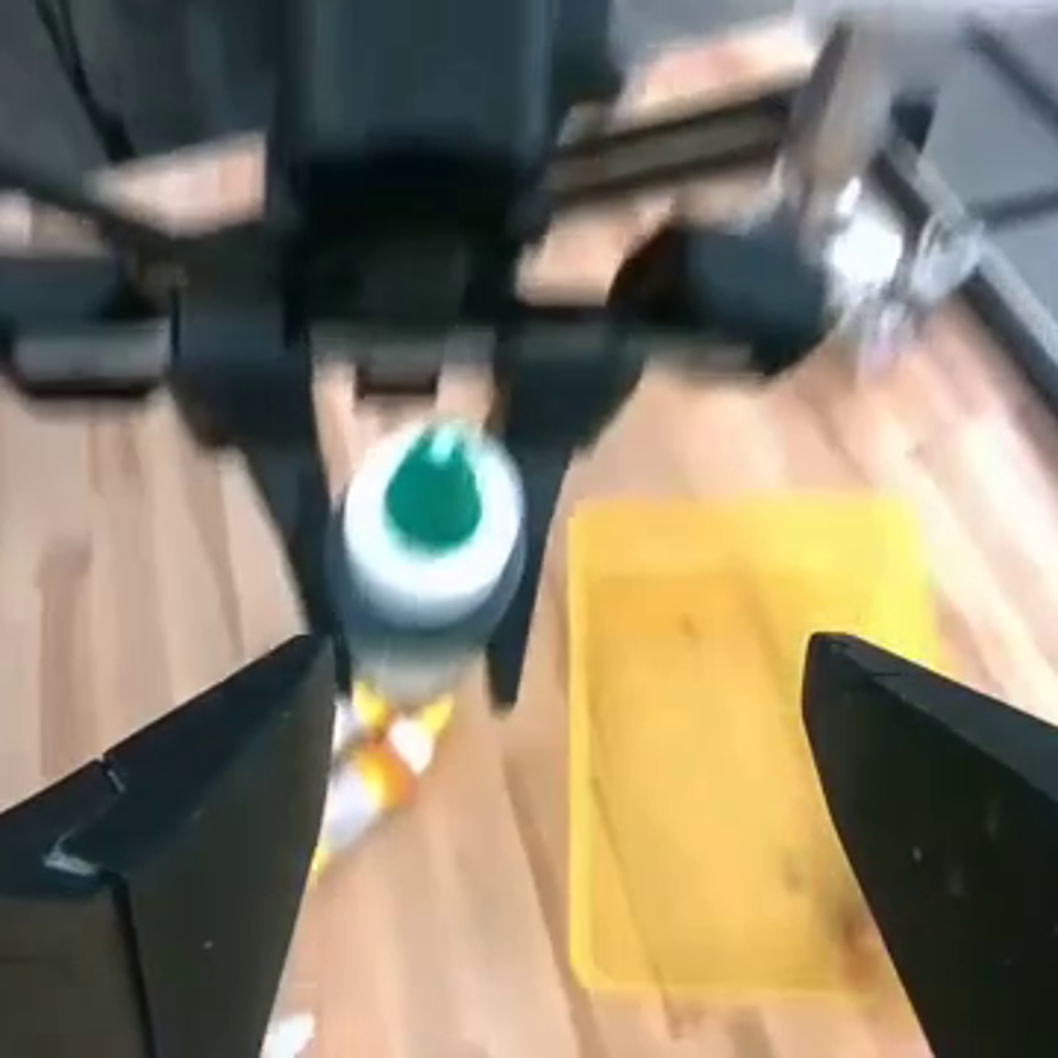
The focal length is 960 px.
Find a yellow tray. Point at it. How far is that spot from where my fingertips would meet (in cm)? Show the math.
Where the fingertips would meet: pixel (592, 684), depth: about 10.9 cm
Yellow tray: pixel (718, 906), depth: about 47.6 cm
Forward = object depth - fingertip depth = 47.6 - 10.9 = 36.7 cm
Right of the fingertips: about 10.0 cm
Down from the fingertips: about 17.5 cm
Distance = sqrt(forward^2 + right^2 + down^2) = sqrt(36.7^2 + 10.0^2 + 17.5^2) = 41.9 cm
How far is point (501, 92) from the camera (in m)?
0.152
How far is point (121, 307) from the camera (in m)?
0.192
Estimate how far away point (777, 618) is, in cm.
55.9
